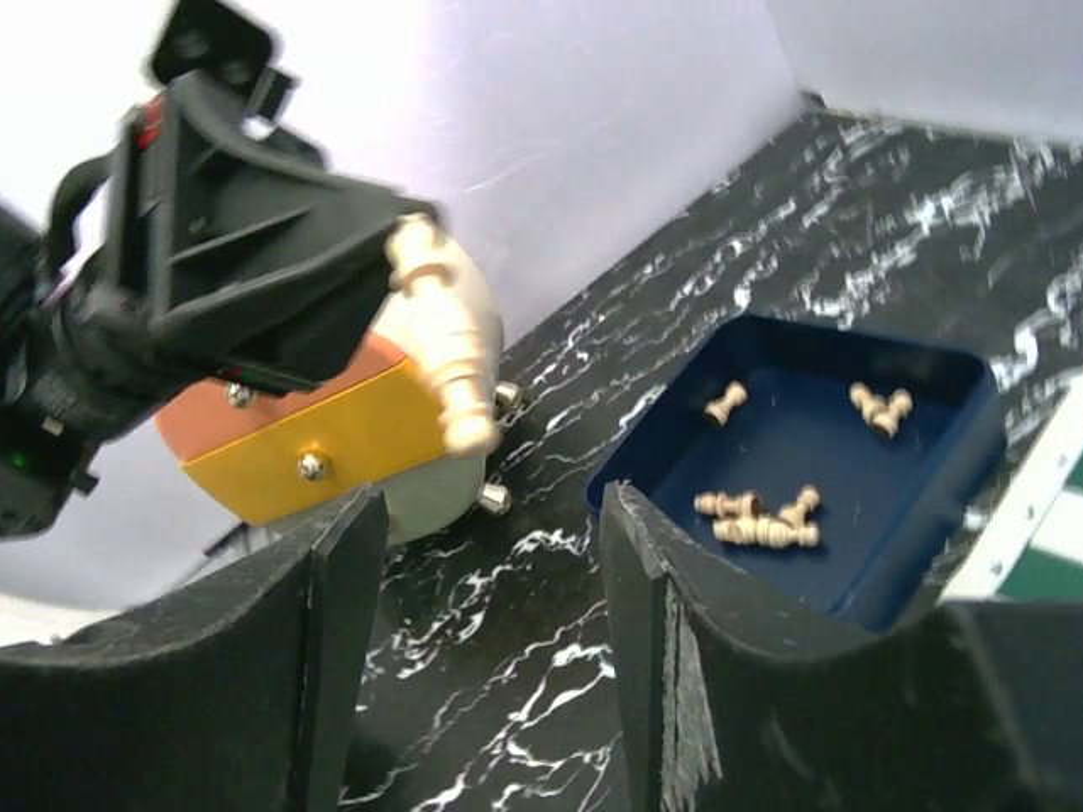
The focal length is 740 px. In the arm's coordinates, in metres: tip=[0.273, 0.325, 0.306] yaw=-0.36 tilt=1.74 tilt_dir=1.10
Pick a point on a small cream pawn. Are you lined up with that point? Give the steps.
Small cream pawn: pixel (723, 506)
Spot straight below the gripper: below the image
Offset right in the image ≈ -0.004 m
Offset up in the image ≈ 0.221 m
Image right, in the arm's axes = (cos(yaw), sin(yaw)) = (cos(-0.36), sin(-0.36)) = (0.936, -0.352)
Image up, in the arm's axes = (-sin(yaw), cos(yaw)) = (0.352, 0.936)
Move = offset right × image right + offset up × image up = -0.004 × (0.936, -0.352) + 0.221 × (0.352, 0.936) = (0.074, 0.208) m
New position = tip + move = (0.273, 0.325) + (0.074, 0.208) = (0.347, 0.533) m
Distance to move = √(0.074² + 0.208²) = 0.221 m
Lined up (within 0.02 m)? 0.221 ≥ 0.02, so no
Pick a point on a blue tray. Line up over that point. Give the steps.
Blue tray: pixel (787, 447)
Spot straight below the gripper: below the image
Offset right in the image ≈ 0.046 m
Offset up in the image ≈ 0.258 m
Image right, in the arm's axes = (cos(yaw), sin(yaw)) = (cos(-0.36), sin(-0.36)) = (0.936, -0.352)
Image up, in the arm's axes = (-sin(yaw), cos(yaw)) = (0.352, 0.936)
Move = offset right × image right + offset up × image up = 0.046 × (0.936, -0.352) + 0.258 × (0.352, 0.936) = (0.134, 0.225) m
New position = tip + move = (0.273, 0.325) + (0.134, 0.225) = (0.407, 0.550) m
Distance to move = √(0.134² + 0.225²) = 0.262 m
Lined up before the move (within 0.02 m)? 0.262 ≥ 0.02, so no
